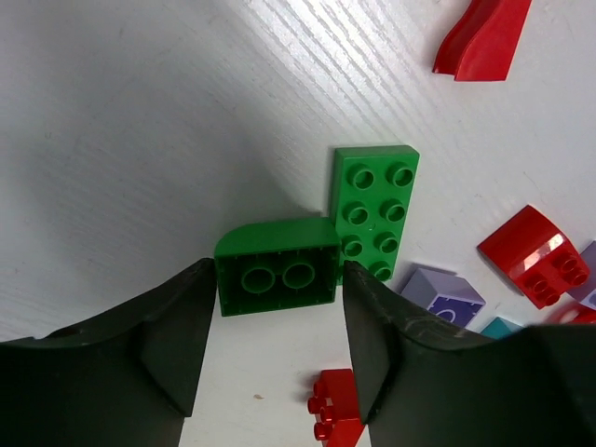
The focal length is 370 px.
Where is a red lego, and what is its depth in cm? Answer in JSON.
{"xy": [528, 249], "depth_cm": 17.5}
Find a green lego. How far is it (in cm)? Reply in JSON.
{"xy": [274, 265], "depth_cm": 14.0}
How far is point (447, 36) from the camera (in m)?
0.126
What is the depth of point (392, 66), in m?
0.129
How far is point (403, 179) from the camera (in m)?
0.145
